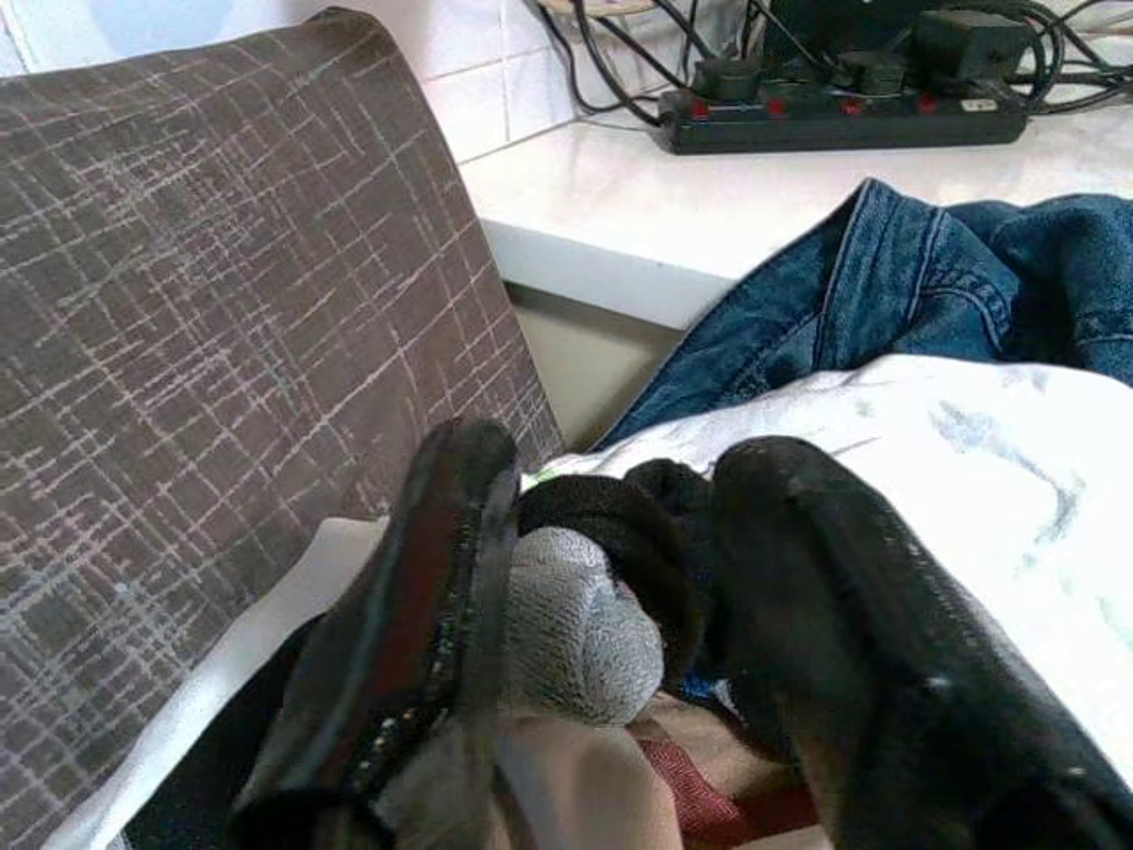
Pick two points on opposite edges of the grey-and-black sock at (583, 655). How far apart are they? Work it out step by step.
Real span: about 2.5 cm
Edge pixels: (578, 720), (593, 542)
Span in pixels = sqrt((593 - 578)^2 + (720 - 542)^2) = 179 px
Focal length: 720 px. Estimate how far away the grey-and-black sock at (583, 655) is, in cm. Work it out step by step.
Depth = focal length * real span / span in pixels = 720 * 2.5 / 179 = 10.1 cm
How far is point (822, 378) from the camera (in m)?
0.261
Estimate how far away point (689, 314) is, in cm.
35.0
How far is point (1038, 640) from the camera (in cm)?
15.6
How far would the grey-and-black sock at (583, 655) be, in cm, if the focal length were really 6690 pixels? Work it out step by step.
Depth = focal length * real span / span in pixels = 6690 * 2.5 / 179 = 93.4 cm
